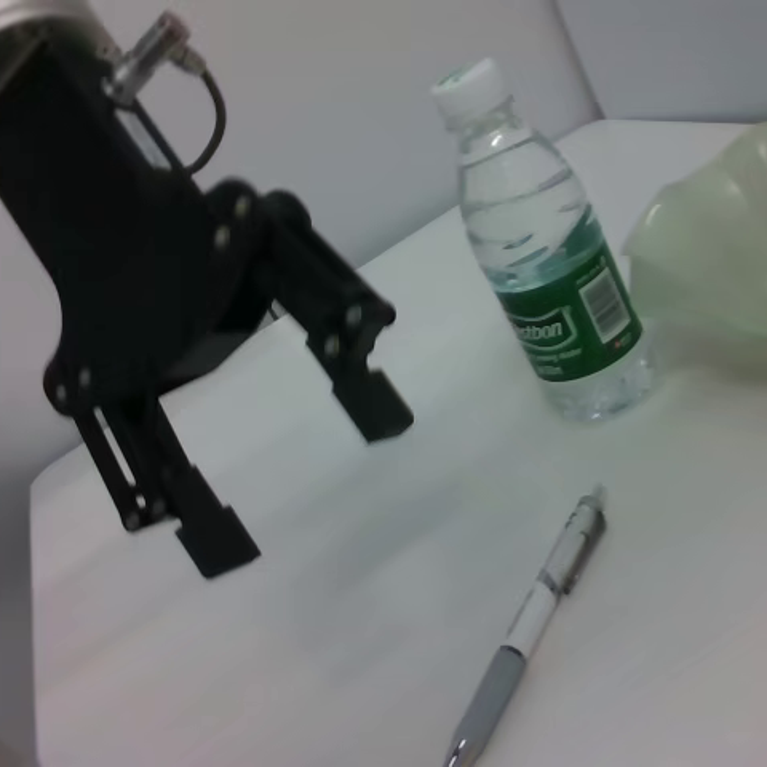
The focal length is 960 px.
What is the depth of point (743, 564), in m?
0.36
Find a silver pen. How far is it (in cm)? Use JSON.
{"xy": [584, 528], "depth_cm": 40.5}
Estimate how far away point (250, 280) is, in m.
0.29
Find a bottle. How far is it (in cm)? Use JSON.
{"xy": [534, 230], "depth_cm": 43.3}
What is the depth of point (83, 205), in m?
0.30
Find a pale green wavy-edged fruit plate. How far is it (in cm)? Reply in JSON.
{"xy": [705, 246], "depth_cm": 51.6}
